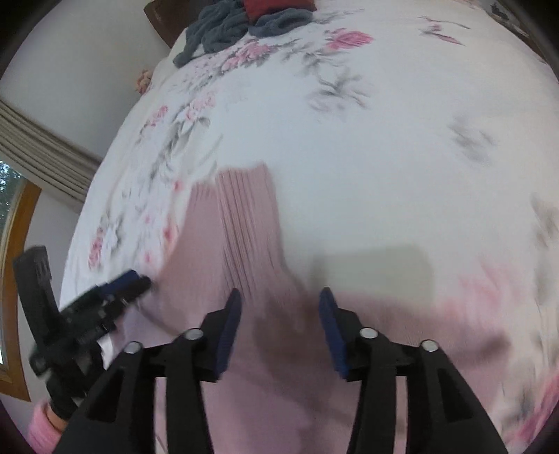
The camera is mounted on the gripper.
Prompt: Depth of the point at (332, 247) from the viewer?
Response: 16.4 centimeters

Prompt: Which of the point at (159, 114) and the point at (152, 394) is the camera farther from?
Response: the point at (159, 114)

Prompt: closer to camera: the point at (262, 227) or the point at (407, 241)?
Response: the point at (407, 241)

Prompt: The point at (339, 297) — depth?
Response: 14.7 centimeters

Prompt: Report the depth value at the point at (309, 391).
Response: 13.1 centimeters

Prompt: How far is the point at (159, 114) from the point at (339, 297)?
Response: 64.6 centimeters

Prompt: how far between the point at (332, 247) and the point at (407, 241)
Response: 5.8 centimeters

